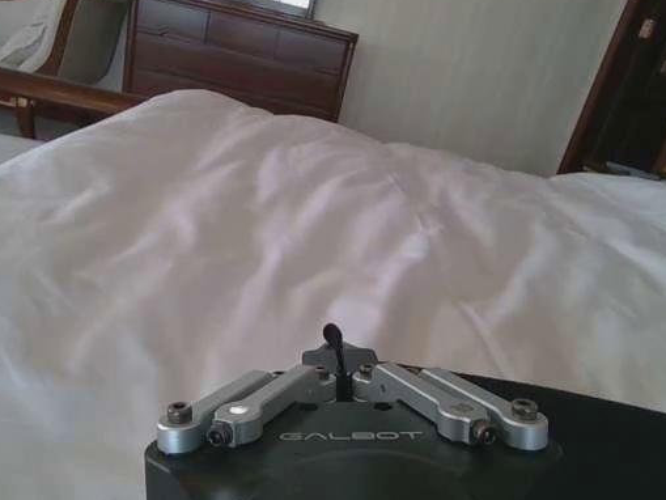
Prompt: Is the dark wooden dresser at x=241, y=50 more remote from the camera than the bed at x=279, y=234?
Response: Yep

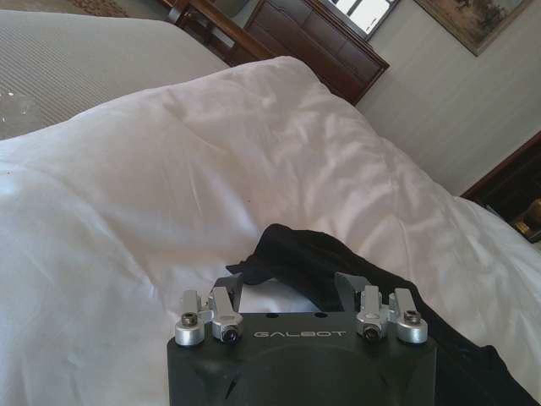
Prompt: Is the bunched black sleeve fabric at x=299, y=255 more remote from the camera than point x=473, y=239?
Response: Nope

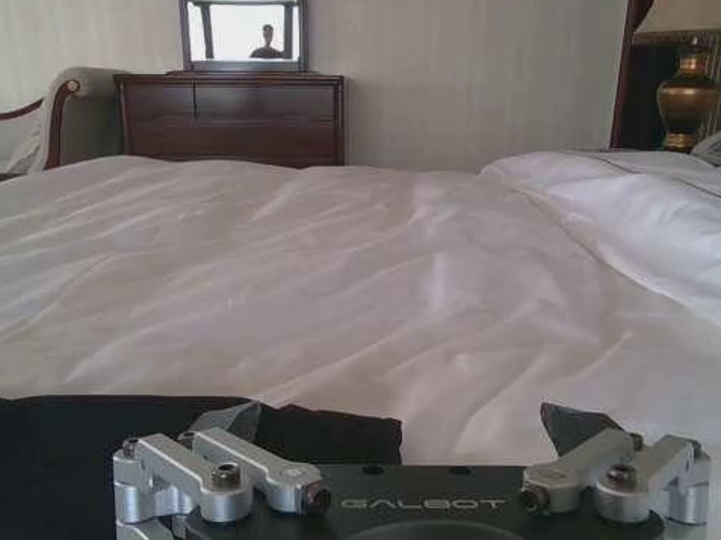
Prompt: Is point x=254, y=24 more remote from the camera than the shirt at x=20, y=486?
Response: Yep

